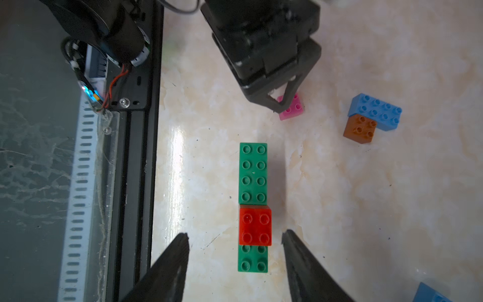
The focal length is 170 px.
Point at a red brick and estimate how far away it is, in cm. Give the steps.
Position in the image: (255, 226)
Edge pixels: (239, 225), (271, 225)
Apparent span = 271 - 239 = 32 px
Actual span: about 3.1 cm
Depth = focal length * actual span / apparent span = 170 * 3.1 / 32 = 16.5 cm
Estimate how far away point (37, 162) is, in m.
0.264
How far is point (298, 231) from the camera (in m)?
0.252
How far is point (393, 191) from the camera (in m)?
0.258
